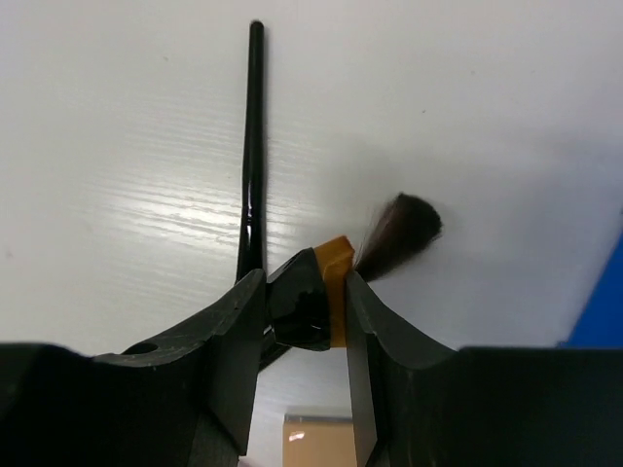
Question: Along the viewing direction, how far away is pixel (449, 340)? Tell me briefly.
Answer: Close to 21.5 centimetres.

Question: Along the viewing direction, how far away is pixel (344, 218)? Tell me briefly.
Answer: Close to 21.4 centimetres.

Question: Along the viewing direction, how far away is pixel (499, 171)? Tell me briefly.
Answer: Close to 21.1 centimetres.

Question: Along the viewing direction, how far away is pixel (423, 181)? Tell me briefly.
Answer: Close to 21.2 centimetres.

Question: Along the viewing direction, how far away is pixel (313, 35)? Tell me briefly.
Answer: Close to 21.1 centimetres.

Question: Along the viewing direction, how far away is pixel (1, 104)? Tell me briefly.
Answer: Close to 21.7 centimetres.

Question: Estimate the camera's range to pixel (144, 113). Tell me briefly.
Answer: Approximately 21.5 centimetres.

